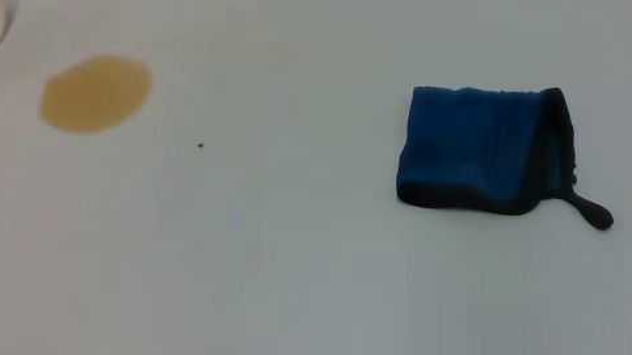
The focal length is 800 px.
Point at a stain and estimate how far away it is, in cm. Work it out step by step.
Location: (88, 98)
Endpoints: (44, 120), (149, 69)
Size in pixels = √((149 - 44)² + (120 - 69)²) = 117 px
Real size ≈ 8.7 cm
Depth = focal length × real size / size in pixels = 800 × 8.7 / 117 = 59.5 cm
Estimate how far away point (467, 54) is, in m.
0.64
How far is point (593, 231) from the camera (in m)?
0.55
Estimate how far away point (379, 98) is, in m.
0.62
